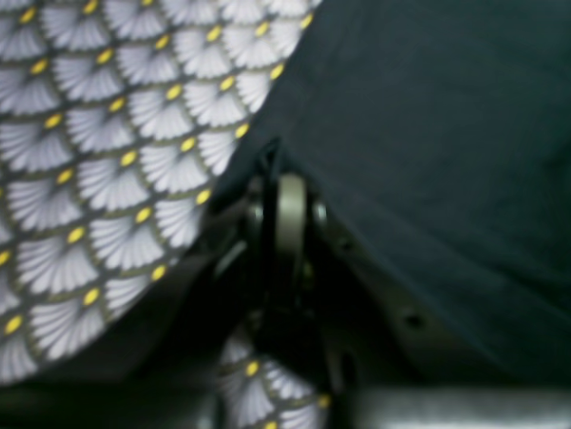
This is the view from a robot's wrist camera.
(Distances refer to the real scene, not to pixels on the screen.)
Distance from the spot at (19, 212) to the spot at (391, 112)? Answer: Best guess: 19.7 cm.
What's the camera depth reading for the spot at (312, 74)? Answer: Its depth is about 18.7 cm.
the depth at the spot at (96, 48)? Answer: Estimated at 16.0 cm.
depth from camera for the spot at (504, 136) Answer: About 21.0 cm.
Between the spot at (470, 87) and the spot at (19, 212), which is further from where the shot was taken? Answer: Farther: the spot at (470, 87)
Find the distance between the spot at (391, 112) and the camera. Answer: The spot at (391, 112) sits about 19.4 cm away.
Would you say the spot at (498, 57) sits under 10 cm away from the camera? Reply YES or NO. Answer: NO.
